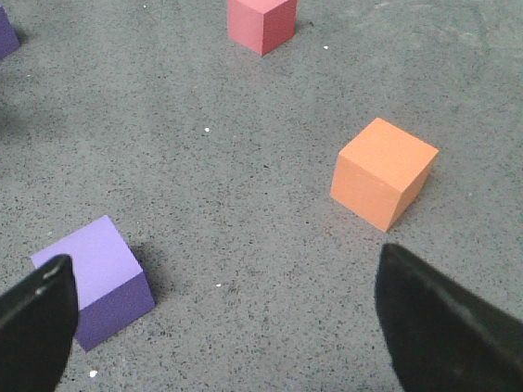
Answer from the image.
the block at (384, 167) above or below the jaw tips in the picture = above
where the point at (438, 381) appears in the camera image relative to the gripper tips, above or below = below
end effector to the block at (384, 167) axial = 250 mm
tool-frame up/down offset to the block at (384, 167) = 66 mm down
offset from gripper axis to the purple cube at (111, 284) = 80 mm to the left, then 120 mm down
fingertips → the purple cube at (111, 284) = 219 mm
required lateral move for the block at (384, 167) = right
